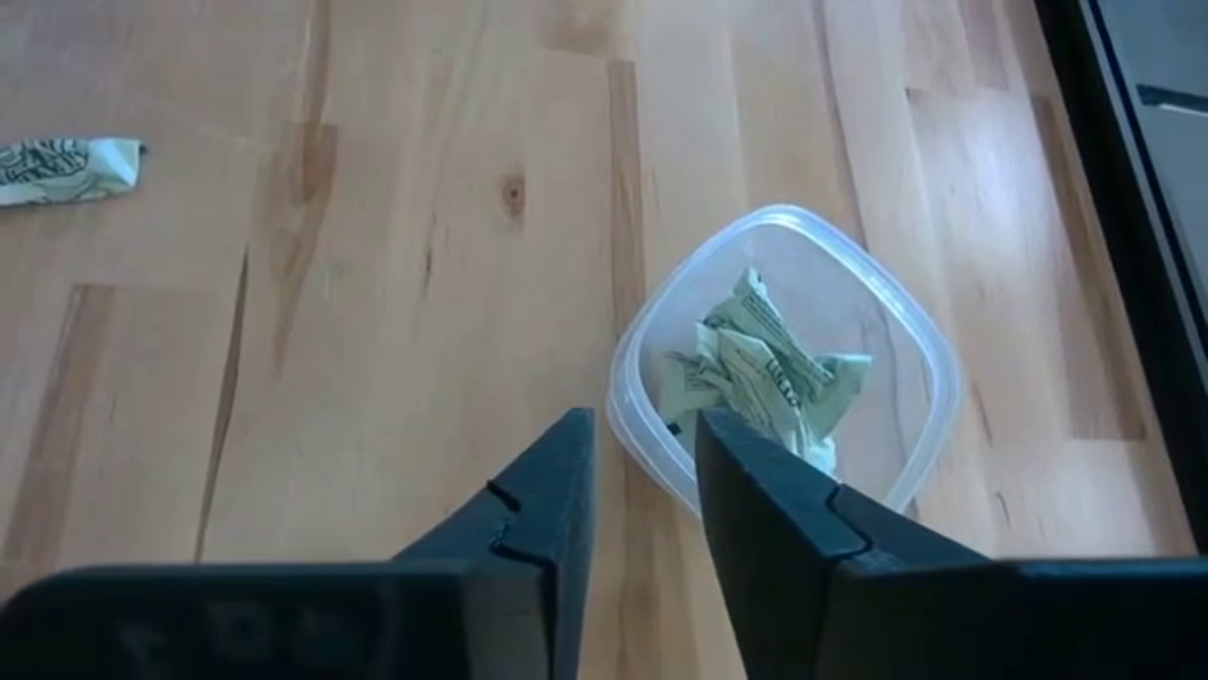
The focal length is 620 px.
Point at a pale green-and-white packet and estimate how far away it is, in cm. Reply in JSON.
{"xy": [789, 390], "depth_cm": 18.1}
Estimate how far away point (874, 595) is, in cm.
5.5
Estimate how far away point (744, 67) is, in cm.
26.4
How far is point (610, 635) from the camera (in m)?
0.180
